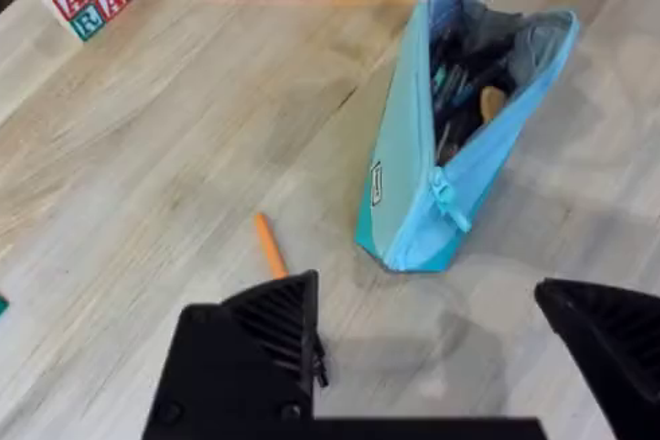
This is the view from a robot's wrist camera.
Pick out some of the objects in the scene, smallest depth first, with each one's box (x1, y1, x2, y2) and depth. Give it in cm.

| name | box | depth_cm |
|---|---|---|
| light blue pencil case | [355, 0, 579, 272] | 32.5 |
| orange pen | [255, 213, 288, 279] | 39.1 |

